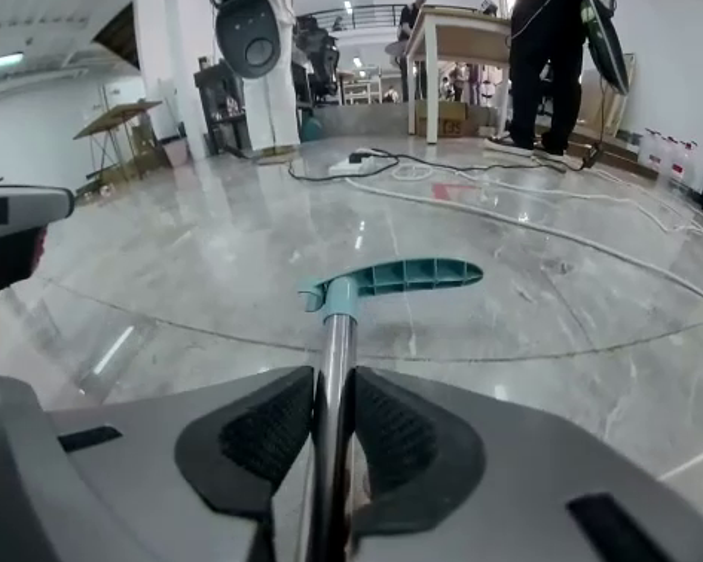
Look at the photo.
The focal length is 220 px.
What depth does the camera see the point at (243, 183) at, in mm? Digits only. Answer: 648
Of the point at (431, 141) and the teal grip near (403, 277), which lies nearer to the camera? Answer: teal grip near (403, 277)
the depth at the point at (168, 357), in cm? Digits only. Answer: 16.4
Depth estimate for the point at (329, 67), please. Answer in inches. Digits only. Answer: 85.2
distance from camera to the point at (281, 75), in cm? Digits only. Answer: 90.3
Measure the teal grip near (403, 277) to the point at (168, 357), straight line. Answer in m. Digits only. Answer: 0.215
